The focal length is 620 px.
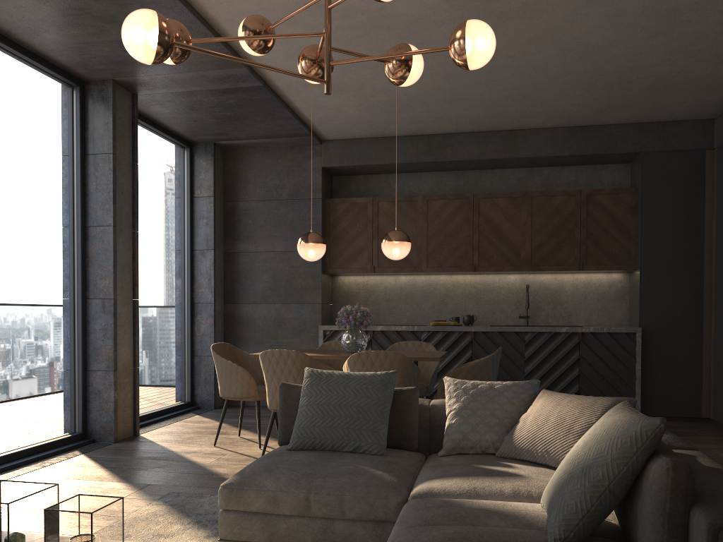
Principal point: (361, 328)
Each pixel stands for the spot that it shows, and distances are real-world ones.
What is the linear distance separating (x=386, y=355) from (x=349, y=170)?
146 inches

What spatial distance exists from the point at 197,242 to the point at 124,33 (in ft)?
16.0

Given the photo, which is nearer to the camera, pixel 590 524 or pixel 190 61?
pixel 590 524

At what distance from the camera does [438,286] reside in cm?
733

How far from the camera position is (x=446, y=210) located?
6.95 metres

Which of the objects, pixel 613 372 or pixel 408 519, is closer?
pixel 408 519

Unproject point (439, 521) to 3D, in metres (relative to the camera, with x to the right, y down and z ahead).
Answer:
(0.27, 0.66, 2.14)

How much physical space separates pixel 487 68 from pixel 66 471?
172 inches

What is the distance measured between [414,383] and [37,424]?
9.40ft

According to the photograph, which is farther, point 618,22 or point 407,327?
point 407,327

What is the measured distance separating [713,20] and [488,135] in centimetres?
272

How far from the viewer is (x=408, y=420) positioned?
10.8 ft

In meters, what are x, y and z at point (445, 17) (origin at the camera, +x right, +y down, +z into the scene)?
(0.56, -2.07, 4.14)

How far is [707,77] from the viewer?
5.19m

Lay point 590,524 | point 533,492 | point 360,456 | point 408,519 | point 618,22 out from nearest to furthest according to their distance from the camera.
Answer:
point 590,524 < point 408,519 < point 533,492 < point 360,456 < point 618,22

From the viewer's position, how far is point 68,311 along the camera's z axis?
16.6 feet

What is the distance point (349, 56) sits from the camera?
15.7 feet

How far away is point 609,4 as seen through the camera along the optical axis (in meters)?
3.97

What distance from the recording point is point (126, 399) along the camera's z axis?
17.7 ft

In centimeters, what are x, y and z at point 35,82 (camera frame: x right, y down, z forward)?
(-244, -184, 467)

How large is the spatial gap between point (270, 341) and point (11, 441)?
3.21 m

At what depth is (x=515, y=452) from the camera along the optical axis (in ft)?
9.71

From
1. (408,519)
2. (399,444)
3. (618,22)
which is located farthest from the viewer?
(618,22)
